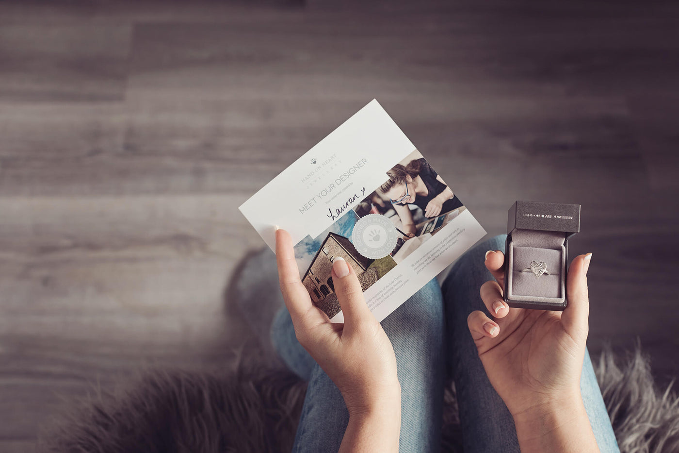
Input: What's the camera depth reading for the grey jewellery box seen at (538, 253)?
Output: 40.6 centimetres.
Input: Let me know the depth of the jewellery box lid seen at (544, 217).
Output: 39.8 centimetres.
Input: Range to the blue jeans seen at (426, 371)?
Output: 48.6 centimetres.
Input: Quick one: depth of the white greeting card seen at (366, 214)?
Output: 46.4 centimetres.
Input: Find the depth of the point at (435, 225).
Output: 46.3 centimetres.
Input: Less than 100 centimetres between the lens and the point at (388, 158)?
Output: Yes.
